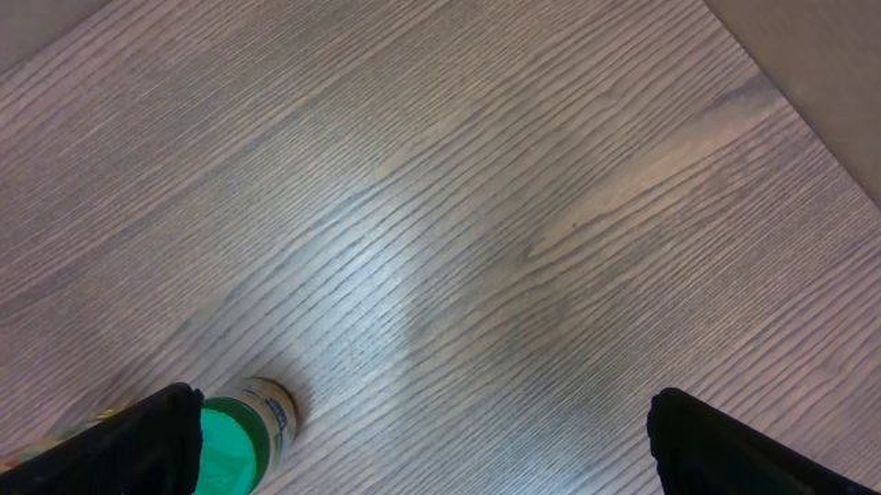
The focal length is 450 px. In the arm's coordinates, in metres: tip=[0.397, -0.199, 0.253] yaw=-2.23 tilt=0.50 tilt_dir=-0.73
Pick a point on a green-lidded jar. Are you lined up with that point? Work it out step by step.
Green-lidded jar: at (249, 414)
Going straight down, the gripper lands at: (425, 313)
Error right in the image ≈ -0.110 m
Error up in the image ≈ -0.057 m
Image right, in the arm's axes = (cos(yaw), sin(yaw)) = (cos(-2.23), sin(-2.23)) = (-0.612, -0.790)
Image up, in the arm's axes = (-sin(yaw), cos(yaw)) = (0.790, -0.612)
Move = error right × image right + error up × image up = -0.110 × (-0.612, -0.790) + (-0.057) × (0.790, -0.612) = (0.022, 0.122) m
Target = tip + move = (0.397, -0.199) + (0.022, 0.122) = (0.419, -0.077) m
Length of the move = √(0.022² + 0.122²) = 0.124 m
Lined up (within 0.02 m)? 0.124 ≥ 0.02, so no
